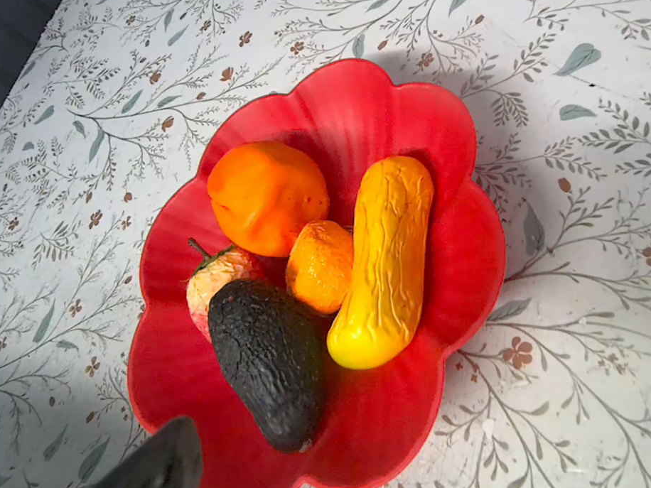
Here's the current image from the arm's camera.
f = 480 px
The depth at point x=26, y=257 is 21.6 in.
The vector from point x=470, y=342 to point x=373, y=481 has a length of 3.4 in.
The camera sees point x=470, y=342 at a depth of 10.7 in.
Of the two, point x=87, y=82 and point x=287, y=453, the farther is point x=87, y=82.
